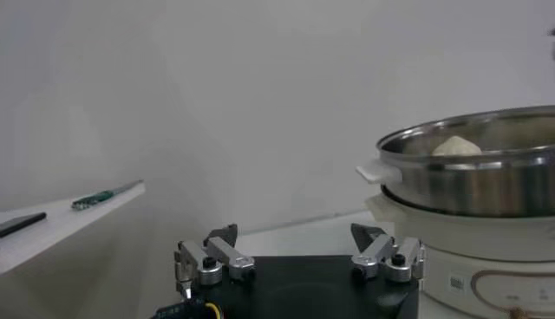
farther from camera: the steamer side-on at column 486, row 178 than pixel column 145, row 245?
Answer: no
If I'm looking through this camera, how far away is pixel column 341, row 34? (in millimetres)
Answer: I'd estimate 660 millimetres.
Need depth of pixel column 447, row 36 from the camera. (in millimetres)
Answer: Roughly 672 millimetres.
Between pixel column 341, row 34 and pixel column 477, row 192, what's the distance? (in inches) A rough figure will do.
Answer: Close to 19 inches.
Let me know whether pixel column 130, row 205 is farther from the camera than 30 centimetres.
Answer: yes
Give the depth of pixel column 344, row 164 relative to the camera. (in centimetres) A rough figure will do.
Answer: I'd estimate 73 centimetres.
